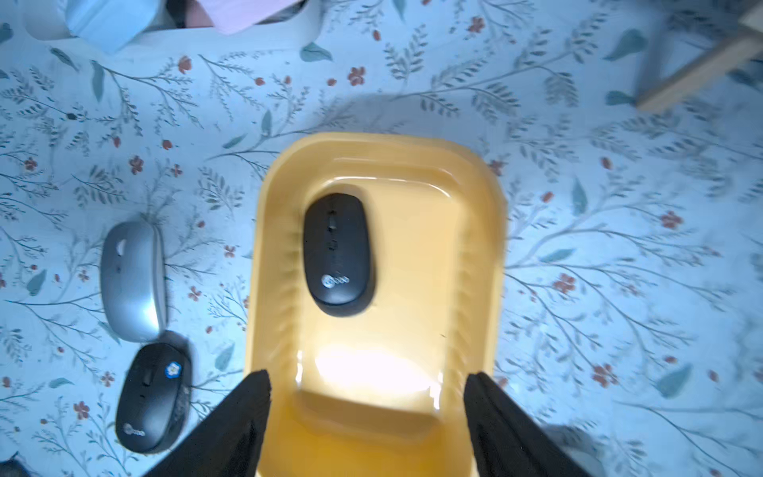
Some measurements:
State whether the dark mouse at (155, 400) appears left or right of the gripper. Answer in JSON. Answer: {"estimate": "left"}
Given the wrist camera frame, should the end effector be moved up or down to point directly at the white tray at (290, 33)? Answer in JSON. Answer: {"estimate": "up"}
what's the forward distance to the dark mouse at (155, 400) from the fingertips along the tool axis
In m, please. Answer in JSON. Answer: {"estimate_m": 0.093}
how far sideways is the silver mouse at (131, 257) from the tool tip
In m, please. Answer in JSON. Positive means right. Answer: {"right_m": -0.227}
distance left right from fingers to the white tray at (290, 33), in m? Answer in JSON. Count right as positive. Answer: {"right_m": -0.071}
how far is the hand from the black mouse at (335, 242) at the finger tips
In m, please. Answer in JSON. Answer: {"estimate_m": 0.134}
